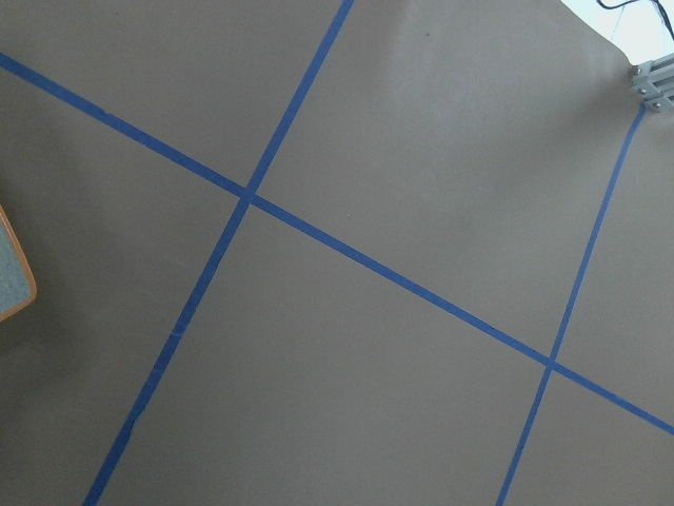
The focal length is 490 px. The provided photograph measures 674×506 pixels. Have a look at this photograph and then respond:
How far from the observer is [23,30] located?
0.383 metres

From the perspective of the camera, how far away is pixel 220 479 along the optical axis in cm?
43.3

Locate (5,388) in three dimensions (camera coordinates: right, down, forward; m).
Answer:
(-0.254, 0.102, 0.373)

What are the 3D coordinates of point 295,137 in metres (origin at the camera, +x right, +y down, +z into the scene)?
(-0.040, -0.112, 0.465)

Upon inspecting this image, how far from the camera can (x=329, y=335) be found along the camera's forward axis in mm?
474

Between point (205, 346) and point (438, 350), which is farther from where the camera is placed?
point (438, 350)

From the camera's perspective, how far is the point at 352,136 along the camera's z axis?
487 millimetres

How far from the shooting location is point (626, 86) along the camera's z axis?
24.81 inches

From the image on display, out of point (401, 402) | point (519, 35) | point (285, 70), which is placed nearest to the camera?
point (285, 70)

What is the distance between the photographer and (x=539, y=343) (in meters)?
0.569

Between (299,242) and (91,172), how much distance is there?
7.34 inches

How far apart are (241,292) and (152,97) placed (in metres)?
0.185

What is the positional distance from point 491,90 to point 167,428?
1.577ft

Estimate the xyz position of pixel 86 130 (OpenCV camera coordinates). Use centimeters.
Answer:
(-20.4, -10.2, 39.9)

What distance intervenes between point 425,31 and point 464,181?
165mm

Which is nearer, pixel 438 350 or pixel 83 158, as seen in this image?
pixel 83 158

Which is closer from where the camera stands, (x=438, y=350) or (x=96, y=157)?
(x=96, y=157)

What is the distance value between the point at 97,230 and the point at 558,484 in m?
0.571

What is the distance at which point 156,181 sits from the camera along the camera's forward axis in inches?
16.46

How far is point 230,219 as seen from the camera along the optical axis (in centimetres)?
44.1

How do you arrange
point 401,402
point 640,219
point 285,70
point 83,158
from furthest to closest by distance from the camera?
1. point 640,219
2. point 401,402
3. point 285,70
4. point 83,158

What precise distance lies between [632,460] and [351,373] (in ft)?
1.368

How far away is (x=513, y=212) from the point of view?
1.838 ft
